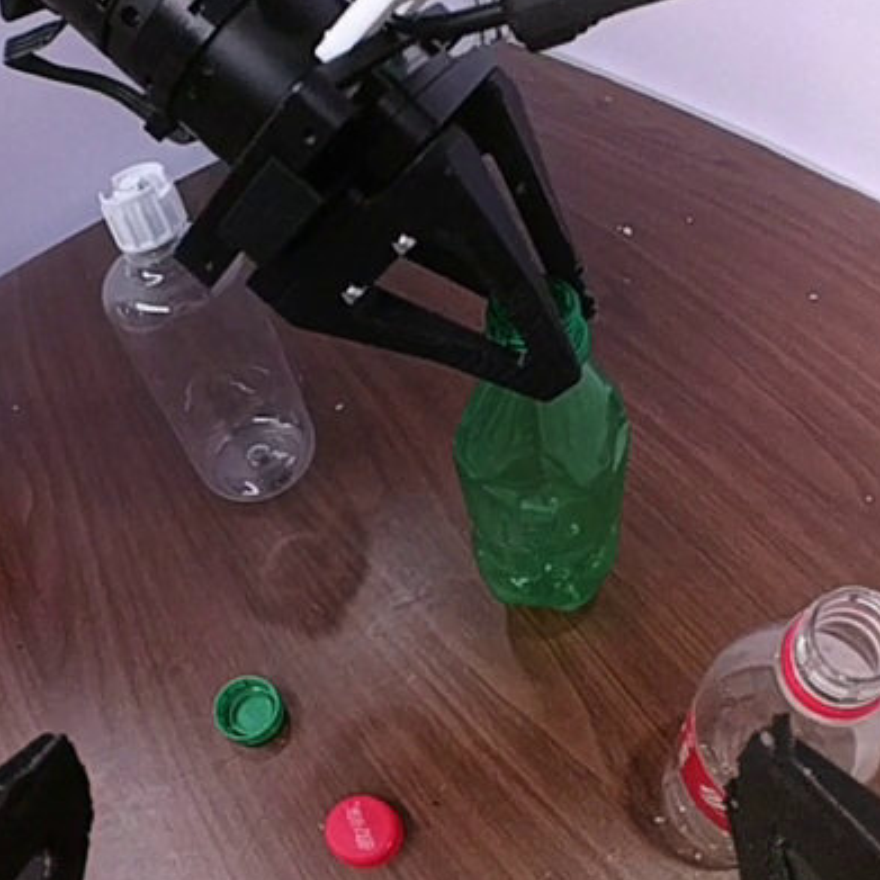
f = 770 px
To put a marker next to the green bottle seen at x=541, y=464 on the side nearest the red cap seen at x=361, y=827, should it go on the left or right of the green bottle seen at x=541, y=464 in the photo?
Left.
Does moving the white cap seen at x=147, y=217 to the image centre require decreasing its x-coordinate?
No.
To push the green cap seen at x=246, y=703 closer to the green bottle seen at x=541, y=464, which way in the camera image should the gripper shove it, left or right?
Right.
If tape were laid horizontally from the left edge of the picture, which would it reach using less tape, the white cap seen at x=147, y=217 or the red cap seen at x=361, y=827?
The white cap.
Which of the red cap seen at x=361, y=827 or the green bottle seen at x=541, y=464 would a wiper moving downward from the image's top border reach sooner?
The green bottle.
